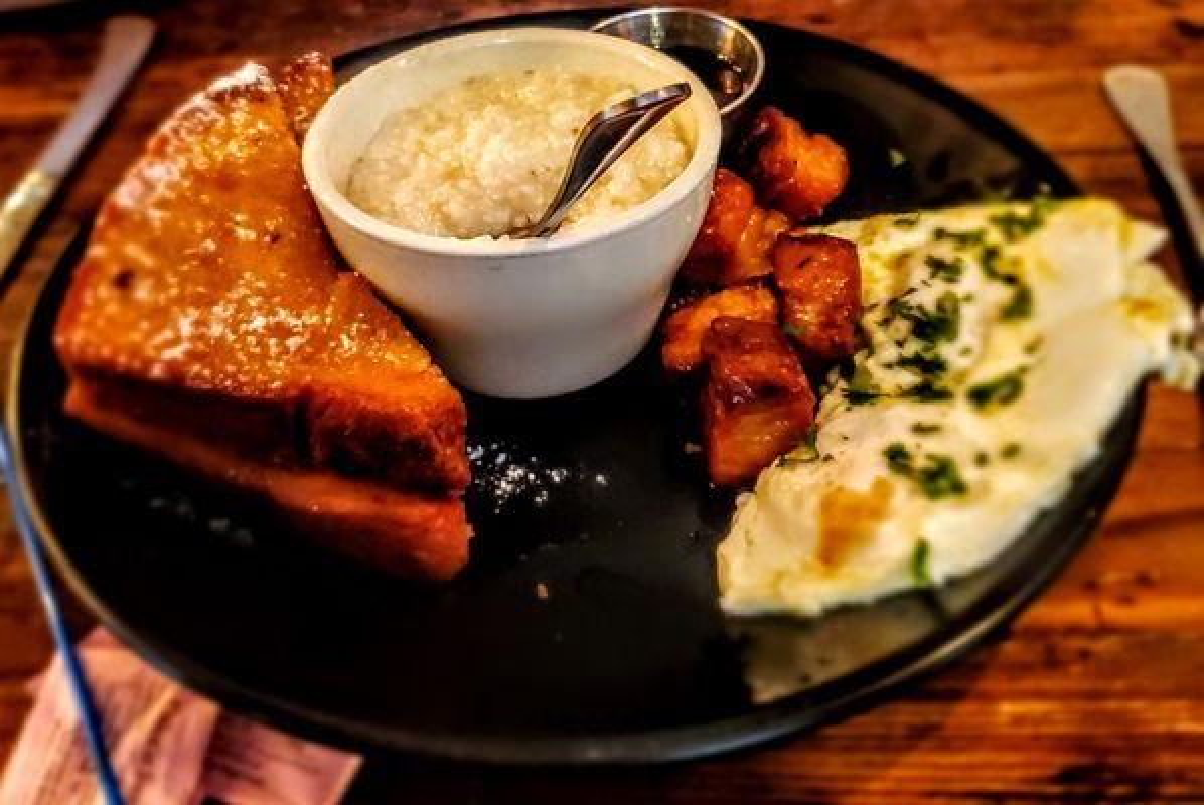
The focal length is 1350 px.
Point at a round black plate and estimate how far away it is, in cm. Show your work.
Pixel: (548, 530)
Edge pixels: (129, 642), (1136, 401)
Span in the image = √((1136 - 129)² + (642 - 401)²) = 1035 px
True span ≈ 23.4 cm
Depth = focal length · true span / span in the image = 1350 · 23.4 / 1035 = 30.5 cm
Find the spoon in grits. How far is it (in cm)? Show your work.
Pixel: (605, 149)
Edge pixels: (520, 236), (679, 83)
Span in the image = √((679 - 520)² + (236 - 83)²) = 221 px
True span ≈ 5.1 cm
Depth = focal length · true span / span in the image = 1350 · 5.1 / 221 = 31.2 cm
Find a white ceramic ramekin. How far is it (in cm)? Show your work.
Pixel: (518, 282)
Edge pixels: (337, 93), (655, 323)
Span in the image = √((655 - 337)² + (323 - 93)²) = 392 px
True span ≈ 9.7 cm
Depth = focal length · true span / span in the image = 1350 · 9.7 / 392 = 33.4 cm
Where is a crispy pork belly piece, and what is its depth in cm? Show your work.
Pixel: (751, 399)
Edge pixels: (747, 481), (756, 323)
Span in the image = √((756 - 747)² + (481 - 323)²) = 158 px
True span ≈ 3.8 cm
Depth = focal length · true span / span in the image = 1350 · 3.8 / 158 = 32.5 cm
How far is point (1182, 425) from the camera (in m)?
0.317
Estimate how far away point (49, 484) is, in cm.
31.5
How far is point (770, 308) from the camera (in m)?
0.350
